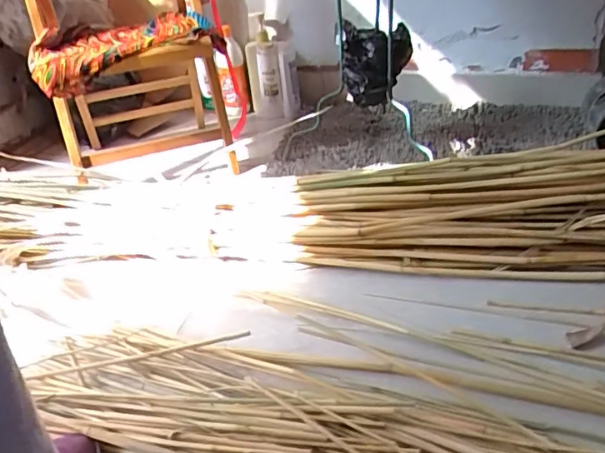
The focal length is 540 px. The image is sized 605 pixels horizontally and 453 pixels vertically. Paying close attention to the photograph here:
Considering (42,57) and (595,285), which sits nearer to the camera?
(595,285)

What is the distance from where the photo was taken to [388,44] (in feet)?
3.312

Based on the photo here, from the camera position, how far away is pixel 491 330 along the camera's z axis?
2.332ft

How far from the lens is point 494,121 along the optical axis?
1209mm

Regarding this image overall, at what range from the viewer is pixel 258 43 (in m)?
1.338

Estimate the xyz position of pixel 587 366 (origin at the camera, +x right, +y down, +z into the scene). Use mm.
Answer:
(338, 167, 639)

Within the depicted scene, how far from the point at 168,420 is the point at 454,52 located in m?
1.048

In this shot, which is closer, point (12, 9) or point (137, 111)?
point (12, 9)

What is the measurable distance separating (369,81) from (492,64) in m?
0.421

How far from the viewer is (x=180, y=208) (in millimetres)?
852

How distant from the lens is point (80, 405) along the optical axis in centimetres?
63.7

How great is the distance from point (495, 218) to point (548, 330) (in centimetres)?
16.9

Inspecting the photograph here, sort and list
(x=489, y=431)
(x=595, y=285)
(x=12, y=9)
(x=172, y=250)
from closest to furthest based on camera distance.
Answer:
(x=489, y=431), (x=595, y=285), (x=172, y=250), (x=12, y=9)

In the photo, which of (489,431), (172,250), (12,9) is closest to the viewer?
(489,431)

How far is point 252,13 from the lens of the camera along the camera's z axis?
1302 mm

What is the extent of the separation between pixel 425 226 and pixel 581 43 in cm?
70.3

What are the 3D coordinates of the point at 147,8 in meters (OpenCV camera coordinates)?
(-0.367, -0.514, 1.270)

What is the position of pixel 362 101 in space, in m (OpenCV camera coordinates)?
(0.119, -0.247, 1.059)

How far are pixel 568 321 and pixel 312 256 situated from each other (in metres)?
0.367

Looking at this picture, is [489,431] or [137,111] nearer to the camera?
[489,431]

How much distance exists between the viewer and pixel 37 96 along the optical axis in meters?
1.213

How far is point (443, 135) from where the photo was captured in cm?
117.2

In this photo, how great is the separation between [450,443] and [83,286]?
608mm
